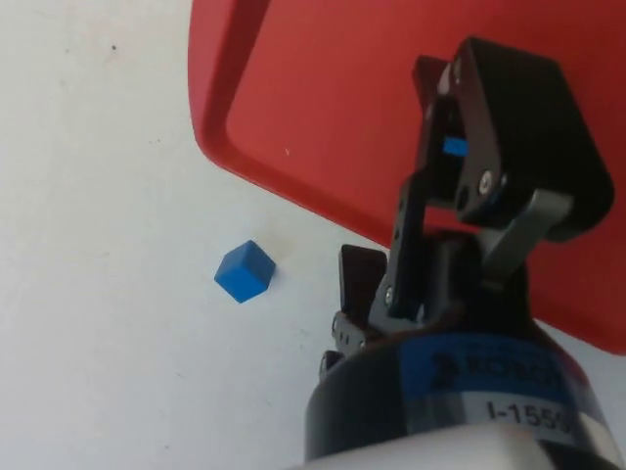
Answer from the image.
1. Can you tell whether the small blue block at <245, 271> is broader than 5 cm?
Nope
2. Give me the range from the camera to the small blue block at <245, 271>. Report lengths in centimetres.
41.9 cm
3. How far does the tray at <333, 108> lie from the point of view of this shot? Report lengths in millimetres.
367 mm
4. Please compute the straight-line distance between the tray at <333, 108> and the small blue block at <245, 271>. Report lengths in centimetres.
13.1 cm
